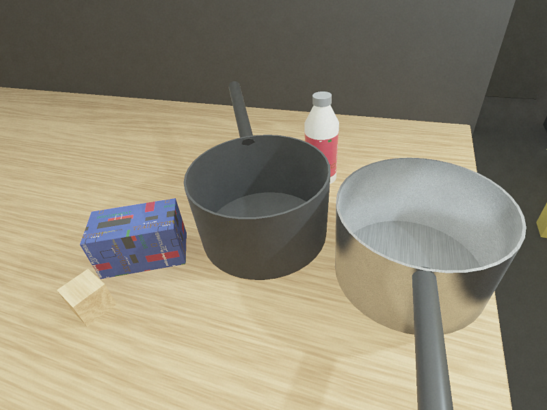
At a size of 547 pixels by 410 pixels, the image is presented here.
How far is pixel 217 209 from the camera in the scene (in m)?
0.597

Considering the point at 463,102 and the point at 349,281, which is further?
the point at 463,102

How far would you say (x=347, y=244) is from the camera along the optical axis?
0.397 metres

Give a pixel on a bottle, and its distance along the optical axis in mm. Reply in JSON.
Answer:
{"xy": [323, 129], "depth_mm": 568}

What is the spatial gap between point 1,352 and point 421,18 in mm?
847

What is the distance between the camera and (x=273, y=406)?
0.360 metres

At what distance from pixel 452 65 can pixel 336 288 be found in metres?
0.532

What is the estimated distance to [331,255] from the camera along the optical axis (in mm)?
509

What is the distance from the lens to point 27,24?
0.988 meters

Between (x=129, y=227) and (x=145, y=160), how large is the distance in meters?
0.308

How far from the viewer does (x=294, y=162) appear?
22.50 inches

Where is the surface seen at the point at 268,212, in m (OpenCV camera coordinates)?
(-0.008, 0.013, 0.585)

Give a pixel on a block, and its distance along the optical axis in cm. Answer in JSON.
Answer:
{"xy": [87, 296], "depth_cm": 43.1}

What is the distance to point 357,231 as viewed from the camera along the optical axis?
0.537 meters

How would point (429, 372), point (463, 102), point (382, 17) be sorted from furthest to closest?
1. point (463, 102)
2. point (382, 17)
3. point (429, 372)

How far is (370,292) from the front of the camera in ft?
1.305

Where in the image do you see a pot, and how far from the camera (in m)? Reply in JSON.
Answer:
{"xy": [256, 191], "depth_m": 0.626}

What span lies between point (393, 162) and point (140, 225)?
1.162 ft

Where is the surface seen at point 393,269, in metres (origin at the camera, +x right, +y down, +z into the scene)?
(0.119, 0.064, 0.352)

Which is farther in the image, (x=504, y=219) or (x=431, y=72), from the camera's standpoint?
(x=431, y=72)
